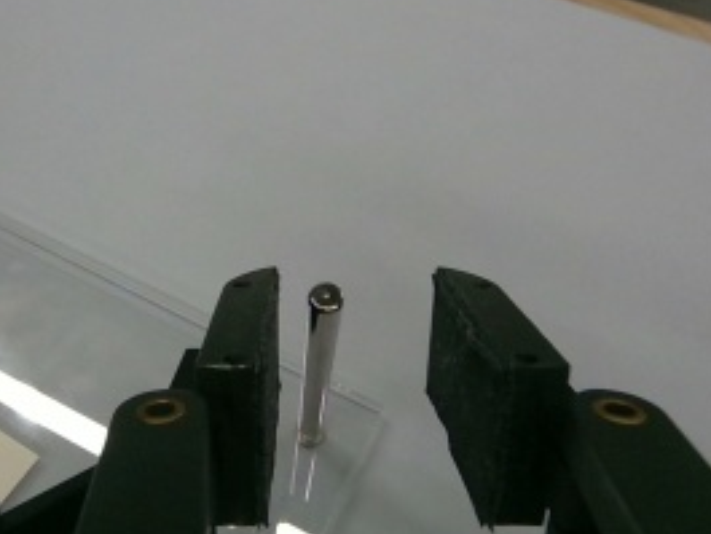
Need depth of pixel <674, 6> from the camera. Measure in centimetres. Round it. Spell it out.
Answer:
one hundred forty-eight centimetres
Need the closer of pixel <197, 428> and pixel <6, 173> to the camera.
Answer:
pixel <197, 428>
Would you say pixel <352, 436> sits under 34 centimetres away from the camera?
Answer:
yes
